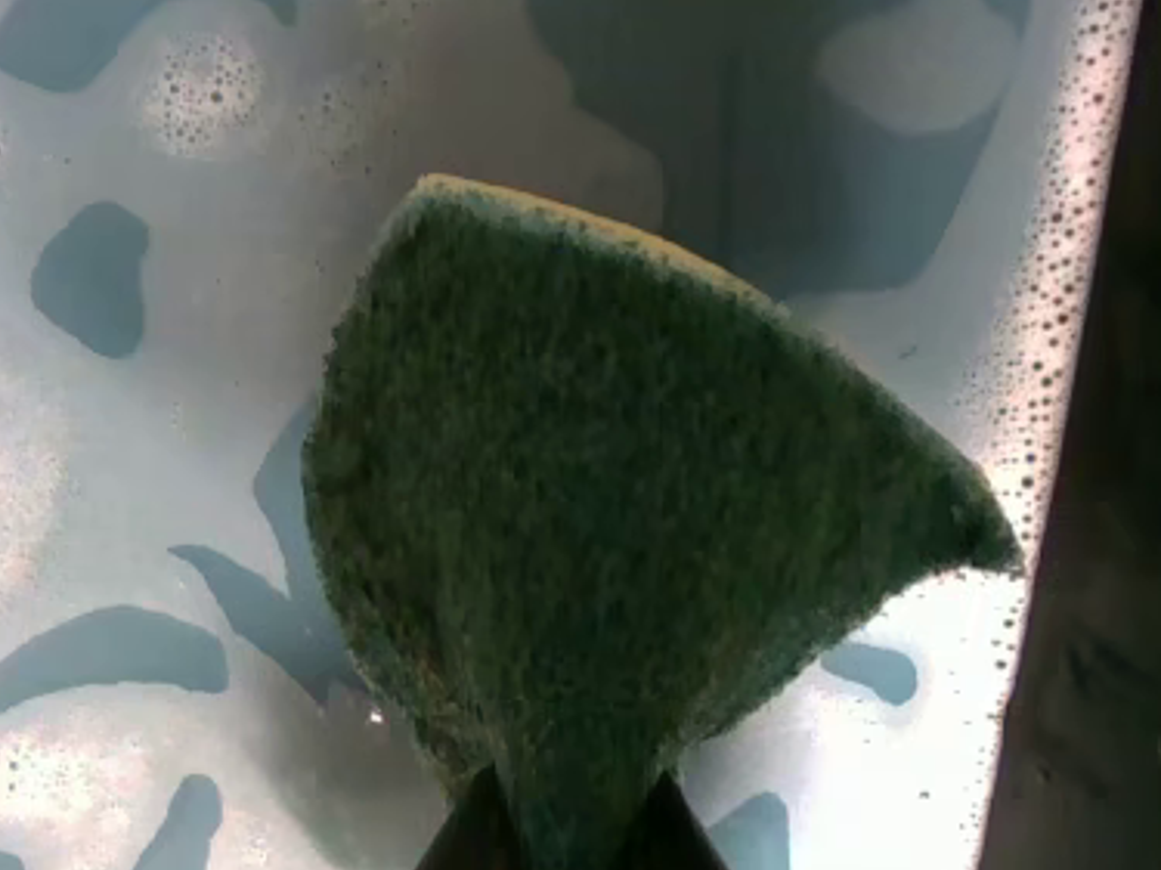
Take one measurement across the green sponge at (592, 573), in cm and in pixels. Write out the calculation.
Physical size ~ 4.8 cm
Edge pixels: (334, 338), (743, 711)
Size in pixels = sqrt((743 - 334)**2 + (711 - 338)**2) = 554 px
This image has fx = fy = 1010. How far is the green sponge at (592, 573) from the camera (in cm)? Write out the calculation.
Distance = focal length * physical size / size in pixels = 1010 * 4.8 / 554 = 8.8 cm
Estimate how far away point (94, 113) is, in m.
0.122
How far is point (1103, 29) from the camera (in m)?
0.120
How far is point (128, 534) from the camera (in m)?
0.133
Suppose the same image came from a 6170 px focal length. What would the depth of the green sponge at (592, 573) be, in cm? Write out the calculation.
Distance = focal length * physical size / size in pixels = 6170 * 4.8 / 554 = 53.5 cm
